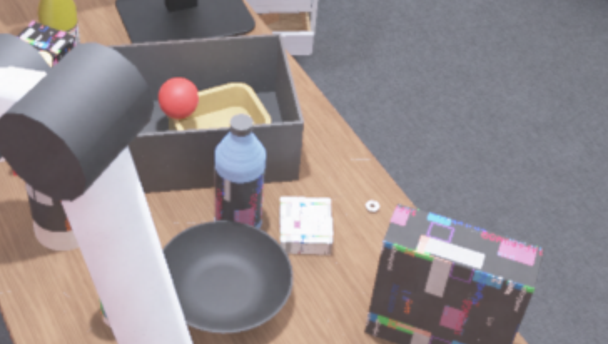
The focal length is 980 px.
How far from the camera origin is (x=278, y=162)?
142.4cm

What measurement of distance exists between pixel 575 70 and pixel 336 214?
1507 mm

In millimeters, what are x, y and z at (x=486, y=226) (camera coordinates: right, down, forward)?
(420, 125, 2320)

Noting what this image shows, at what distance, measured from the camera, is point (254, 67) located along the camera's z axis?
154.2cm

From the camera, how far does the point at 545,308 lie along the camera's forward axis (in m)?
2.17

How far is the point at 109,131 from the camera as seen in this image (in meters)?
0.74

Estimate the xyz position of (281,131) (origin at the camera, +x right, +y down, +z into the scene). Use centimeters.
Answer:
(-3.2, -5.8, 137.8)

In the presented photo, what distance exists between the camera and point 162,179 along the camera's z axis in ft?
4.62

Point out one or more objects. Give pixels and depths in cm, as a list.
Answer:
- box (451, 289): 116.7 cm
- bowl (228, 276): 132.6 cm
- bottle (239, 174): 128.0 cm

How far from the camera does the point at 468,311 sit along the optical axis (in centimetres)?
118.4

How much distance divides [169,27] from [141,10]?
2.74 inches

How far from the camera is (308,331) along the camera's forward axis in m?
1.28

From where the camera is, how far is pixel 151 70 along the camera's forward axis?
4.947 ft
